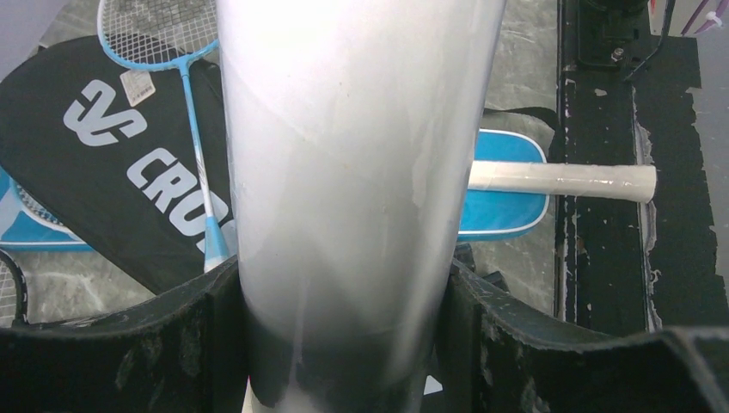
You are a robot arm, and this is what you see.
(1) how much further forward from fingertips to the white tube located at (626, 181)
Solution: 12.0 cm
(2) The white tube located at (626, 181) - right of the hand or not? (Y/N)
Solution: Y
(3) What's the forward offset of the black cover located at (69, 171) from the fingertips along the tool axis?
Solution: 19.4 cm
